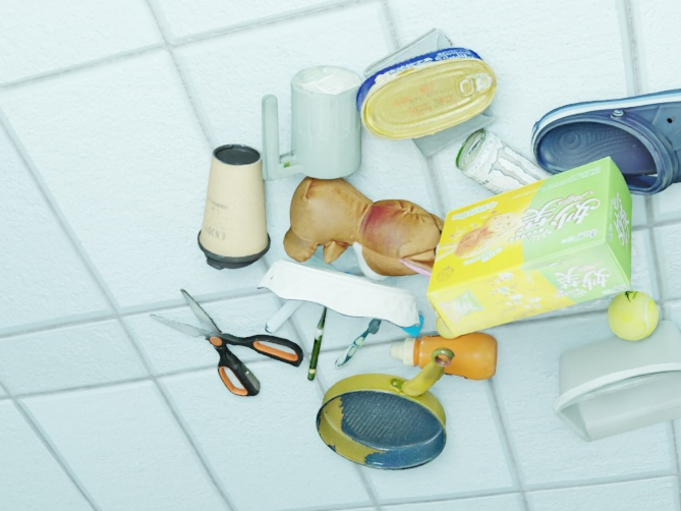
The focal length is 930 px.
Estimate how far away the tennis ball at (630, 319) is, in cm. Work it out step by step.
Edges: (606, 315), (659, 315)
Physical size parallel to the image plane ≈ 6.9 cm
Apparent size = 659 - 606 = 53 px
Distance from the camera = focal length * physical size / apparent size = 930 * 6.9 / 53 = 121.1 cm
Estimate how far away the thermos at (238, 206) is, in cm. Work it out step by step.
Edges: (224, 144), (236, 268)
Physical size parallel to the image plane ≈ 15.4 cm
Apparent size = sqrt((236 - 224)^2 + (268 - 144)^2) = 125 px
Distance from the camera = focal length * physical size / apparent size = 930 * 15.4 / 125 = 114.6 cm
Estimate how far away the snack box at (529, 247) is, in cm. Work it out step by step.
Edges: (429, 280), (630, 224)
Physical size parallel to the image plane ≈ 23.0 cm
Apparent size = sqrt((630 - 429)^2 + (280 - 224)^2) = 209 px
Distance from the camera = focal length * physical size / apparent size = 930 * 23.0 / 209 = 102.3 cm
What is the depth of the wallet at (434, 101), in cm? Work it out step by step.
Edges: (368, 131), (487, 63)
Physical size parallel to the image plane ≈ 15.5 cm
Apparent size = sqrt((487 - 368)^2 + (131 - 63)^2) = 137 px
Distance from the camera = focal length * physical size / apparent size = 930 * 15.5 / 137 = 105.2 cm
